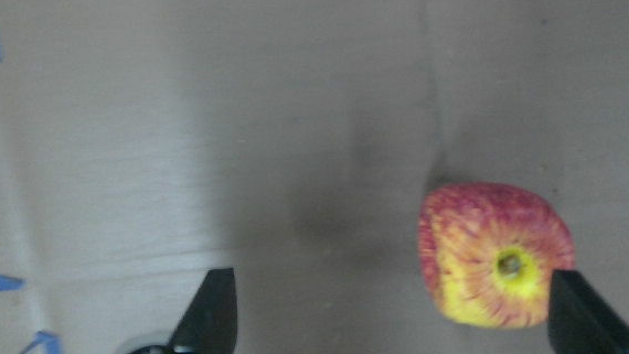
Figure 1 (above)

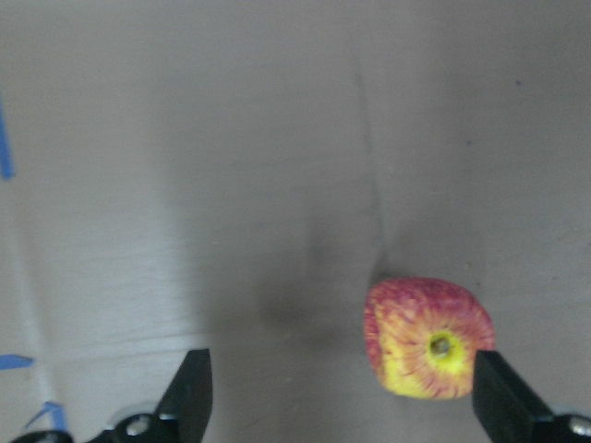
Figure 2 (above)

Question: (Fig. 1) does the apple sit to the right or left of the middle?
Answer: Right.

